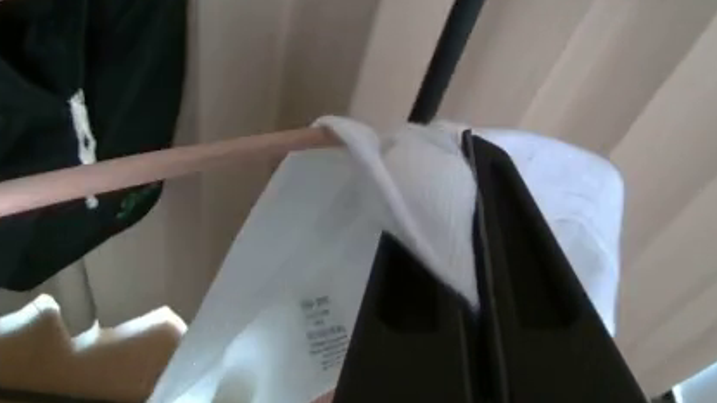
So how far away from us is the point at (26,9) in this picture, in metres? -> Depth: 0.481 metres.
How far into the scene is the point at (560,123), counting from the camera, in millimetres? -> Close to 775 millimetres.
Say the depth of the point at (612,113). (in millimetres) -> It's 748 millimetres away.
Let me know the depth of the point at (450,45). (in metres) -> Roughly 0.376 metres from the viewpoint.
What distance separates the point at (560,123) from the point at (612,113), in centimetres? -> Best guess: 7.3 centimetres.
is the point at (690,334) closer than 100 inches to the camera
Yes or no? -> Yes.
